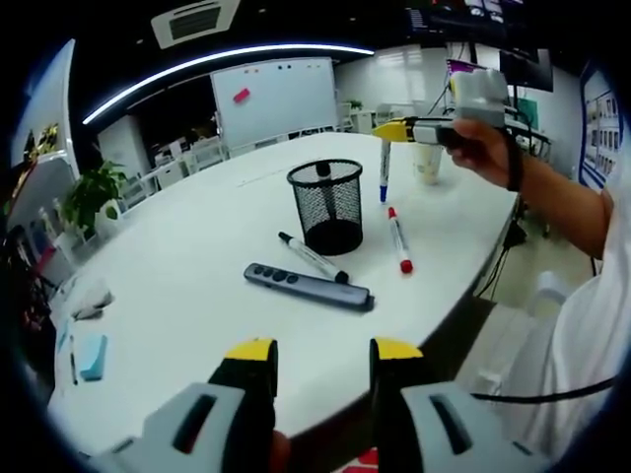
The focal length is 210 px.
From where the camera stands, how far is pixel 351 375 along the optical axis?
0.138m

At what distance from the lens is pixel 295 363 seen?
0.503 ft

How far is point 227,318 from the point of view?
0.651ft

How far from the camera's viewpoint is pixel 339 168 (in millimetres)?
260

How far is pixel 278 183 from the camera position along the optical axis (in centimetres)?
51.5

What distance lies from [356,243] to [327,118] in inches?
58.50

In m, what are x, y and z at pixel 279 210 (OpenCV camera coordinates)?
(-0.084, -0.057, 0.387)

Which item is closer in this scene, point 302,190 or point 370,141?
point 302,190

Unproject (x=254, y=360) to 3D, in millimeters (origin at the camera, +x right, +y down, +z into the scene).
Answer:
(-33, 58, 84)

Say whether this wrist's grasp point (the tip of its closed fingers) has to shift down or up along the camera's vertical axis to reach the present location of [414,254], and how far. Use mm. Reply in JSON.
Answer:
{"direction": "up", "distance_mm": 32}

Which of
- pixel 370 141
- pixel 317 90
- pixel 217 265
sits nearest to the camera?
pixel 217 265

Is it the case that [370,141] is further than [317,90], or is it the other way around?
[317,90]

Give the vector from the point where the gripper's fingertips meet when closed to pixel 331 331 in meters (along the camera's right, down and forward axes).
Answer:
(0.010, 0.032, 0.051)

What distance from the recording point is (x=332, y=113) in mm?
1409

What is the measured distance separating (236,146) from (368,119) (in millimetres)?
3491

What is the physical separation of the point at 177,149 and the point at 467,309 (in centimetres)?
590.1

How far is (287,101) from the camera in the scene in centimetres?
120.3

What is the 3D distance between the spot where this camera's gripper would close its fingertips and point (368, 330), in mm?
70

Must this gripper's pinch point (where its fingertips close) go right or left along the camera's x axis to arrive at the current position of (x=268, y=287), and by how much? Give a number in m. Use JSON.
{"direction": "left", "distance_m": 0.061}

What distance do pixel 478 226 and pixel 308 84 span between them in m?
1.500

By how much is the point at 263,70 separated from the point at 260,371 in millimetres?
1568

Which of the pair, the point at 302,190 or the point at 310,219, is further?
the point at 310,219

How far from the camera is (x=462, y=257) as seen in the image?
218 millimetres

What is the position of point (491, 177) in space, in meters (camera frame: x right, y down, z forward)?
(0.221, -0.082, 0.197)

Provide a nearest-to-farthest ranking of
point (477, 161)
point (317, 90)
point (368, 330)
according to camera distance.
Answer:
point (368, 330)
point (477, 161)
point (317, 90)

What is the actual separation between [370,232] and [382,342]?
20.6 cm

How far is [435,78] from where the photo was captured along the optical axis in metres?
2.892
